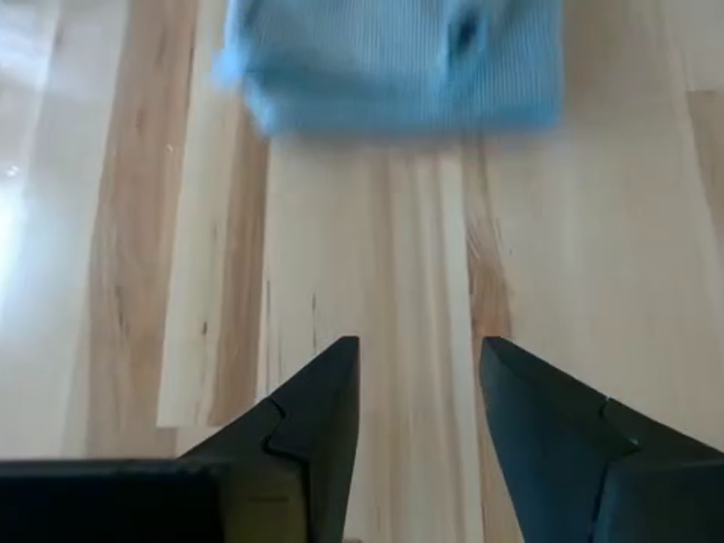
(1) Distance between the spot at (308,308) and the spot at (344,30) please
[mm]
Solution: 121
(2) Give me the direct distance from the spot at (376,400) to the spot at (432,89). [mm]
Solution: 130
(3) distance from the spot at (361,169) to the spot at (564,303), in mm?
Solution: 102
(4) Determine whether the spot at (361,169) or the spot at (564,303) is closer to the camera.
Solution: spot at (564,303)
